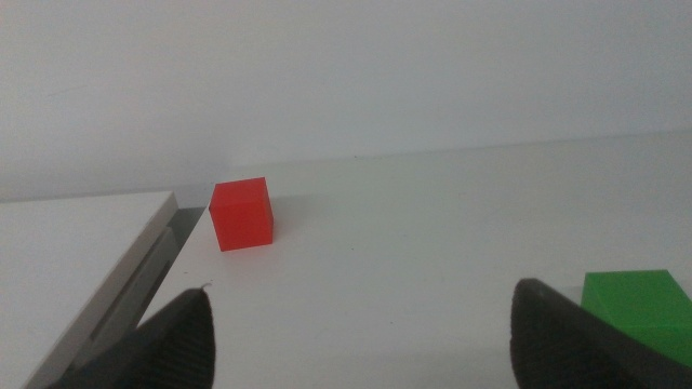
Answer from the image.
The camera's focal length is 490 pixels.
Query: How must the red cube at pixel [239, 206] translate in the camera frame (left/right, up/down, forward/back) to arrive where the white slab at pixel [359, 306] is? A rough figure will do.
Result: right by 112 mm, then down by 78 mm, then back by 68 mm
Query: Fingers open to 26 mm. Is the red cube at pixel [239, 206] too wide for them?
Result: yes
